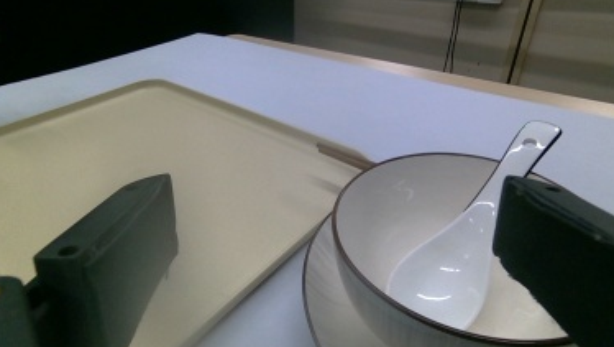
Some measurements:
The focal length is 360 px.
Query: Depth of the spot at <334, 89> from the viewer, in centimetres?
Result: Roughly 47.1 centimeters.
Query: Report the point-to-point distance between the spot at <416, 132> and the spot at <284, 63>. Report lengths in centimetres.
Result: Roughly 28.1 centimeters.
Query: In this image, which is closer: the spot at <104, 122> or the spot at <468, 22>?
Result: The spot at <104, 122>.
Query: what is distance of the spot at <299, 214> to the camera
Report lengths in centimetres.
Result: Roughly 26.9 centimeters.
